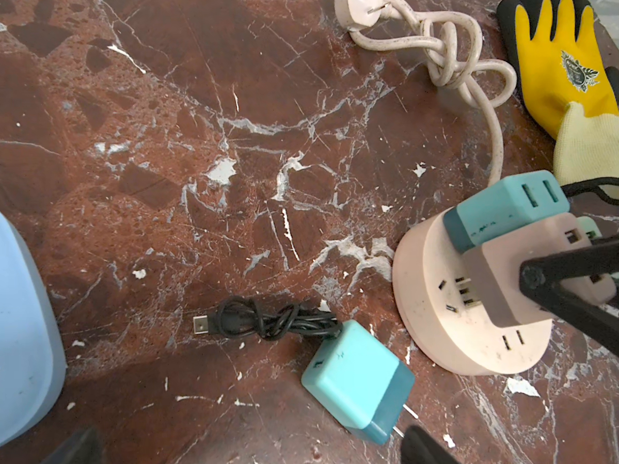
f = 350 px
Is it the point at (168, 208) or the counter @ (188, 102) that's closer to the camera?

Closer: the point at (168, 208)

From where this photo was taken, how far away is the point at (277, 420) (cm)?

Its depth is about 17.8 centimetres.

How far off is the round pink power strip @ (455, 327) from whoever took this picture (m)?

0.214 metres from the camera.

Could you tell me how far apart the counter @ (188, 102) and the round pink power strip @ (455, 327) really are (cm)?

Just about 20.7 centimetres.

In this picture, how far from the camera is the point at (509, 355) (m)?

Looks like 0.223 metres.

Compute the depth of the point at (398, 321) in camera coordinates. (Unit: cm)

Close to 23.3 centimetres.

